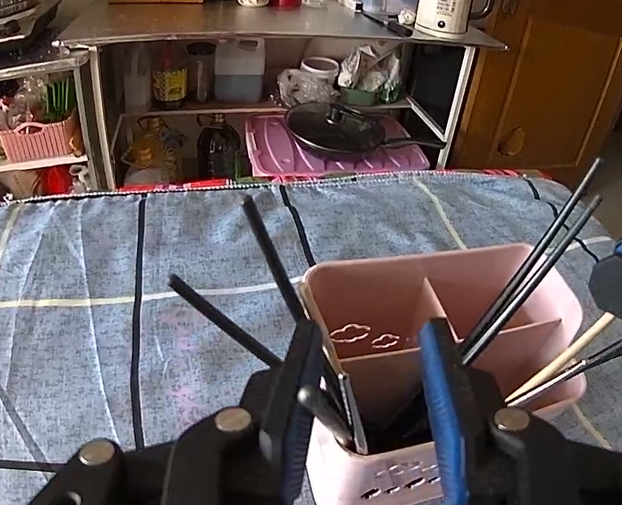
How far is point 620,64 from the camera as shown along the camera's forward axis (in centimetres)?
138.5

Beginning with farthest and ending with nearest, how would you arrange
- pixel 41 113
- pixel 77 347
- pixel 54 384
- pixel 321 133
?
1. pixel 321 133
2. pixel 41 113
3. pixel 77 347
4. pixel 54 384

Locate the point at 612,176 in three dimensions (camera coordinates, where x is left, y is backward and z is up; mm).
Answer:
(-1686, -2135, 404)

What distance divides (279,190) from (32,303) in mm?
293

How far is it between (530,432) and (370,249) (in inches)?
15.21

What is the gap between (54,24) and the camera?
106.7 centimetres

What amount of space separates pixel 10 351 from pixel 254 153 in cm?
106.8

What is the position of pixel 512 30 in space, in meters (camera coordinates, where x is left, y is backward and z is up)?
(-0.621, -1.207, 0.697)

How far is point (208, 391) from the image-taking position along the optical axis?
0.32m

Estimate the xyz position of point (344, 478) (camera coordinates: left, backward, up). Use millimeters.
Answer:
(-14, -216, -118)

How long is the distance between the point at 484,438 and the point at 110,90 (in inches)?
51.65

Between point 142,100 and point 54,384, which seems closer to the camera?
point 54,384

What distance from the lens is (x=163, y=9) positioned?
1.13 metres

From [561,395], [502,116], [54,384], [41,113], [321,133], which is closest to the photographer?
[561,395]

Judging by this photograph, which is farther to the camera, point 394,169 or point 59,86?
point 394,169

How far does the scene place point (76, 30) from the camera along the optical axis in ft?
3.02

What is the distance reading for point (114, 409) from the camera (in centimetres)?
29.8

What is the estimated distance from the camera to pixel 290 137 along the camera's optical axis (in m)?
1.38

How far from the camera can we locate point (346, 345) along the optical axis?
0.27 m

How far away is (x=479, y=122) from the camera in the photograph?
1.43m

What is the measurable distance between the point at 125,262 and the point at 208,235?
0.291 ft

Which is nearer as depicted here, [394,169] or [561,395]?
[561,395]

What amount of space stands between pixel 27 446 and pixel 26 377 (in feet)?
0.20
